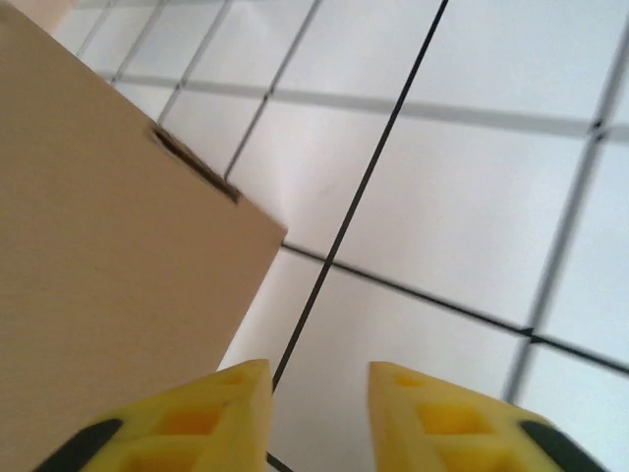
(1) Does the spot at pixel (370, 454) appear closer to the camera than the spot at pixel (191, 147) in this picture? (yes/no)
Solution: yes
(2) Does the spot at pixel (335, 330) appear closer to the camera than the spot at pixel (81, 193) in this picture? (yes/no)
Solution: no
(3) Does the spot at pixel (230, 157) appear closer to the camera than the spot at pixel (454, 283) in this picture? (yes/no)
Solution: no
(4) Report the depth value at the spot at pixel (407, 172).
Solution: 20.9 cm
